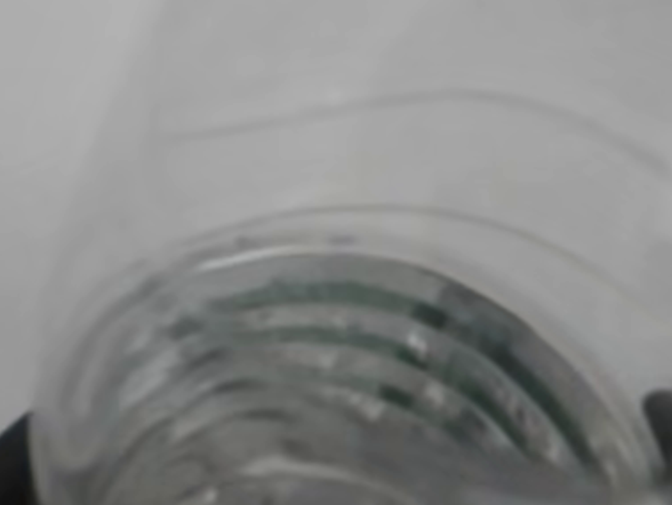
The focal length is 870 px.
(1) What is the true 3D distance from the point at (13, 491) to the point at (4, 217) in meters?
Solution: About 0.112 m apart.
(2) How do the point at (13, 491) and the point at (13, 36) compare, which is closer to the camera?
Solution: The point at (13, 491) is nearer.
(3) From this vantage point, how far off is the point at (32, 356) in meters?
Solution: 0.174 m.
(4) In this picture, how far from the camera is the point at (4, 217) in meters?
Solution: Around 0.196 m.
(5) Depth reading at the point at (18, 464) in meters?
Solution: It's about 0.099 m away.
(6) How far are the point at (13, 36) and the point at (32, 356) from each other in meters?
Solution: Around 0.111 m, point to point.
